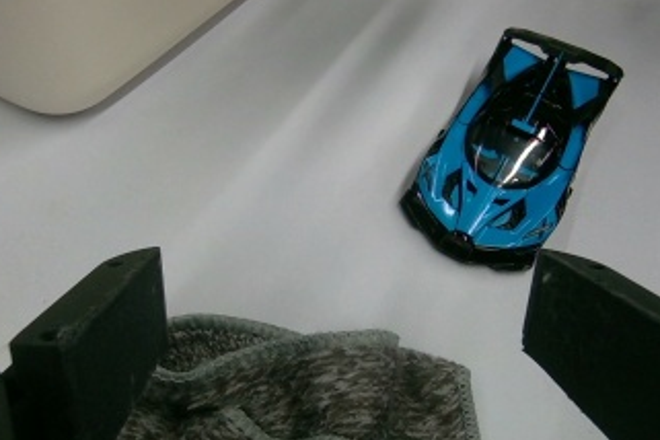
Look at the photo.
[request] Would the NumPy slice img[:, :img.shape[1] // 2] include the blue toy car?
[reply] no
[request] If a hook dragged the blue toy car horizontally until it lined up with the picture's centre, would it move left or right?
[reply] left
